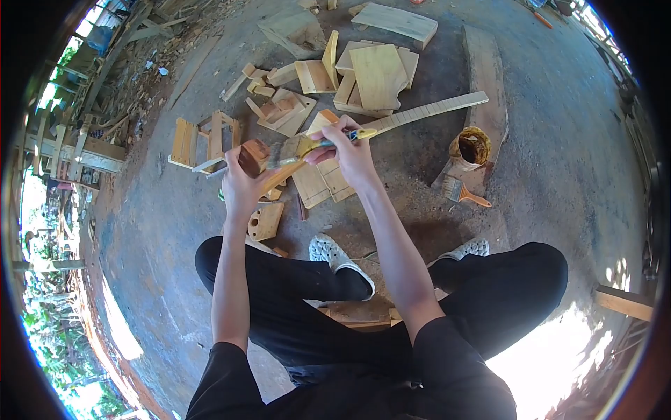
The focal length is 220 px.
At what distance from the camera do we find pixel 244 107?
0.892m

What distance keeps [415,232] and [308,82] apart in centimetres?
71.4

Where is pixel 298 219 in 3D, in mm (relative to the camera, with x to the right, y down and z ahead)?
(-140, 9, 796)

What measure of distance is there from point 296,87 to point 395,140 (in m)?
0.524

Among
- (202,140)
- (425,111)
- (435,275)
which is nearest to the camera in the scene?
(435,275)

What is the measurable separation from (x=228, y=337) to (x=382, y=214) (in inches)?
15.13

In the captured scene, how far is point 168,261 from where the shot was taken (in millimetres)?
941

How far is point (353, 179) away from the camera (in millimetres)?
377

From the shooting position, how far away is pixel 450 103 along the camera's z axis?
60.9 cm

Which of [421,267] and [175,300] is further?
[175,300]

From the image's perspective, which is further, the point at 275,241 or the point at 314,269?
the point at 275,241

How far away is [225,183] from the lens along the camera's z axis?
1.261 ft

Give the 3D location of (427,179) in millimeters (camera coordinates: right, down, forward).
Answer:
(324, -134, 708)

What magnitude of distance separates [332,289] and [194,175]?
908mm

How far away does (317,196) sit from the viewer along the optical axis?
0.756 metres

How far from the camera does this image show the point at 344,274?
0.658m

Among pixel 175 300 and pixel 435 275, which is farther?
pixel 175 300

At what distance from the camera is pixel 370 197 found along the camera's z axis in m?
0.379

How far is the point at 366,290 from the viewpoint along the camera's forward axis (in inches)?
27.04

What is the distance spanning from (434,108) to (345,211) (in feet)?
1.647

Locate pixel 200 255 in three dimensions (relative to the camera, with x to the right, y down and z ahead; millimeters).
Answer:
(-317, 90, 423)

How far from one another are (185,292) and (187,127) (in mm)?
858

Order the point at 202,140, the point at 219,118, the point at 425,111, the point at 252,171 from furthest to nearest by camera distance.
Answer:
the point at 202,140 → the point at 219,118 → the point at 425,111 → the point at 252,171
